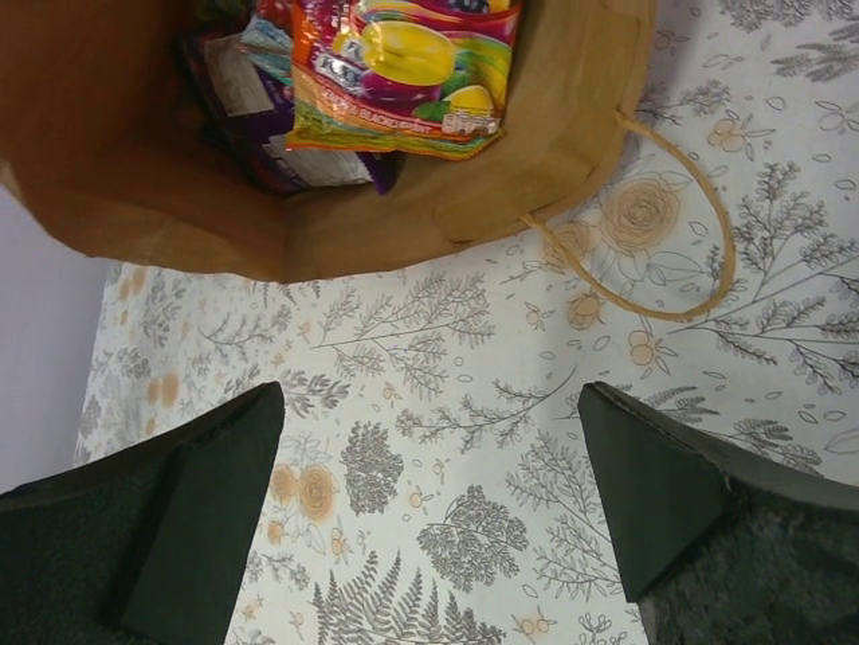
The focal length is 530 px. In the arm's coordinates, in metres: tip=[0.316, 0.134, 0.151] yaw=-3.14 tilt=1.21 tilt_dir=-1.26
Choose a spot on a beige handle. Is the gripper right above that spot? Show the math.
Beige handle: at (631, 124)
Going straight down, the gripper lands at: (620, 417)
Offset right in the picture ≈ 0.029 m
Offset up in the picture ≈ 0.132 m
Picture right, in the arm's axes = (cos(yaw), sin(yaw)) = (cos(-3.14), sin(-3.14)) = (-1.000, -0.002)
Picture up, in the arm's axes = (-sin(yaw), cos(yaw)) = (0.002, -1.000)
Move = offset right · picture right + offset up · picture up = 0.029 · (-1.000, -0.002) + 0.132 · (0.002, -1.000) = (-0.029, -0.132) m
New position = tip + move = (0.316, 0.134) + (-0.029, -0.132) = (0.287, 0.002) m
Length of the move = √((-0.029)² + (-0.132)²) = 0.135 m
Lined up (within 0.02 m)? 0.135 ≥ 0.02, so no
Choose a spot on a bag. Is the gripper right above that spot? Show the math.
Bag: at (117, 180)
Going straight down, the gripper lands at: (620, 417)
Offset right in the picture ≈ -0.193 m
Offset up in the picture ≈ 0.122 m
Picture right, in the arm's axes = (cos(yaw), sin(yaw)) = (cos(-3.14), sin(-3.14)) = (-1.000, -0.002)
Picture up, in the arm's axes = (-sin(yaw), cos(yaw)) = (0.002, -1.000)
Move = offset right · picture right + offset up · picture up = -0.193 · (-1.000, -0.002) + 0.122 · (0.002, -1.000) = (0.193, -0.122) m
New position = tip + move = (0.316, 0.134) + (0.193, -0.122) = (0.509, 0.012) m
Length of the move = √(0.193² + (-0.122)²) = 0.228 m
Lined up (within 0.02 m)? 0.228 ≥ 0.02, so no
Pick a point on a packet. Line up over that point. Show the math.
Packet: at (392, 74)
Going straight down, the gripper lands at: (620, 417)
Offset right in the picture ≈ -0.083 m
Offset up in the picture ≈ 0.188 m
Picture right, in the arm's axes = (cos(yaw), sin(yaw)) = (cos(-3.14), sin(-3.14)) = (-1.000, -0.002)
Picture up, in the arm's axes = (-sin(yaw), cos(yaw)) = (0.002, -1.000)
Move = offset right · picture right + offset up · picture up = -0.083 · (-1.000, -0.002) + 0.188 · (0.002, -1.000) = (0.083, -0.188) m
New position = tip + move = (0.316, 0.134) + (0.083, -0.188) = (0.399, -0.054) m
Length of the move = √(0.083² + (-0.188)²) = 0.206 m
Already lined up (within 0.02 m)? 0.206 ≥ 0.02, so no
